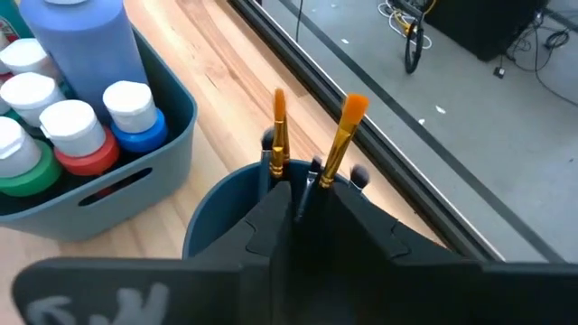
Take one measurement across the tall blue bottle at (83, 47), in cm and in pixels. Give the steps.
Actual size ≈ 4.9 cm
Edges: (57, 65), (127, 17)
Size in pixels = √((127 - 57)² + (65 - 17)²) = 85 px
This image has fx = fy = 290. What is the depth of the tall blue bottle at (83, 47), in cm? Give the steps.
Distance = focal length × actual size / size in pixels = 290 × 4.9 / 85 = 16.7 cm
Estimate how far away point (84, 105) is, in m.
0.168
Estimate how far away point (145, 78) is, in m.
0.208
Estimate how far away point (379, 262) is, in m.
0.061
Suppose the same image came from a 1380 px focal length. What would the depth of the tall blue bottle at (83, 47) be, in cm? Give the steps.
Distance = focal length × actual size / size in pixels = 1380 × 4.9 / 85 = 79.6 cm
